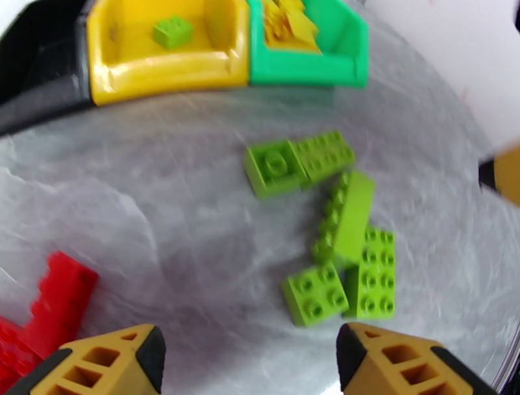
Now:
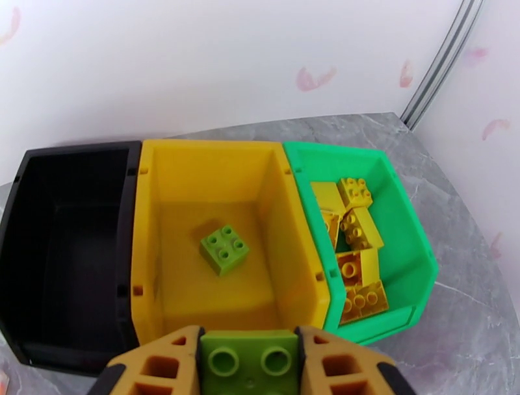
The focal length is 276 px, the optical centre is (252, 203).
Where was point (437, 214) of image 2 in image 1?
[386, 48]
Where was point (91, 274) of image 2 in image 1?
[63, 71]
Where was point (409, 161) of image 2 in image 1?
hidden
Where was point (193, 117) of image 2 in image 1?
out of view
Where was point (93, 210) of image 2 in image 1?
[71, 40]
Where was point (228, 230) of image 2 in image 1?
[176, 18]
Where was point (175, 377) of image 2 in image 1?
on the gripper
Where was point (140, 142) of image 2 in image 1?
out of view
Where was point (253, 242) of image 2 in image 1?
[199, 33]
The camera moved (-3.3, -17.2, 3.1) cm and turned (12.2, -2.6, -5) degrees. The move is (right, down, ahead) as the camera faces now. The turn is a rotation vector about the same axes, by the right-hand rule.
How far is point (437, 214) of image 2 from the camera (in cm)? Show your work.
Match in image 1: (386, 48)
Lens distortion: too large to triangulate
Estimated depth ≈ 35.1 cm
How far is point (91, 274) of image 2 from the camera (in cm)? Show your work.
Match in image 1: (63, 71)
Lens distortion: too large to triangulate
Estimated depth ≈ 20.8 cm
